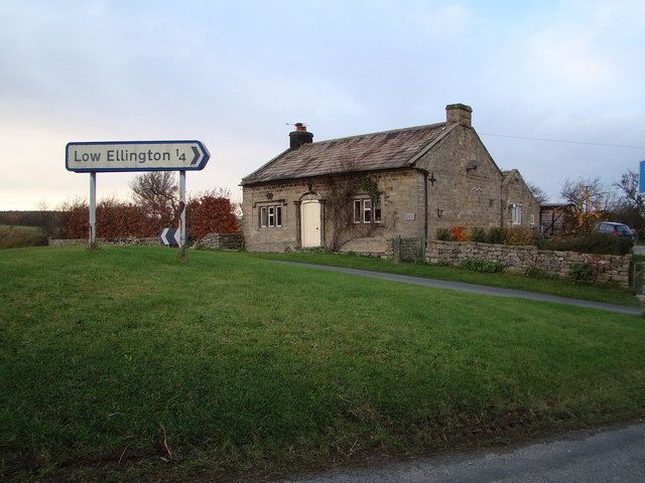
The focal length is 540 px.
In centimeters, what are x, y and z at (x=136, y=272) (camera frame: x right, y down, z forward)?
(-322, 53, 934)

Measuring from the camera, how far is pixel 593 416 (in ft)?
20.2

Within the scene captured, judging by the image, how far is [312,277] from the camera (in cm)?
1143

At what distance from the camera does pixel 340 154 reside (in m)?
29.2

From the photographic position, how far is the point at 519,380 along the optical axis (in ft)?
21.9

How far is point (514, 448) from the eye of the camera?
5.23 meters

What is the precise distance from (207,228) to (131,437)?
112ft

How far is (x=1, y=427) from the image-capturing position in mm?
4449

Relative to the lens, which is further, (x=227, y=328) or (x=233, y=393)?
(x=227, y=328)

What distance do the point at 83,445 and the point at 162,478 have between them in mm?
759

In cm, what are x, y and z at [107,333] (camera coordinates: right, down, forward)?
(-251, 108, 630)

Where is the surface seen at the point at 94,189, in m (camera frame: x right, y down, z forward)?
(-4.69, -1.07, 11.09)

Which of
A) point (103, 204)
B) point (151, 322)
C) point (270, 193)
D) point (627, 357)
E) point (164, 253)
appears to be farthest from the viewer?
point (103, 204)

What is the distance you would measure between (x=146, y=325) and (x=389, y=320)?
3523mm

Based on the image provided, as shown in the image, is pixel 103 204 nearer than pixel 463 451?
No

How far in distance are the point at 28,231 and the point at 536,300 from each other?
1879 centimetres

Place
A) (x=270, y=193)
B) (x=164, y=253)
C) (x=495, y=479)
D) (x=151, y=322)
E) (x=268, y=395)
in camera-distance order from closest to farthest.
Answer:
(x=495, y=479) → (x=268, y=395) → (x=151, y=322) → (x=164, y=253) → (x=270, y=193)

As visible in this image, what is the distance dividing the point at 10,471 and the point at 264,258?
18.9 meters

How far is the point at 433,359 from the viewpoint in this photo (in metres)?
6.83

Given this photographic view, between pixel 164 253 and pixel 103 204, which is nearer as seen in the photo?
pixel 164 253

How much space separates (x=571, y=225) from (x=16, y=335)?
29616mm

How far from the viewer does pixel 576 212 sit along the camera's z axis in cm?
3139

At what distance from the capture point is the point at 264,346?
6.46m
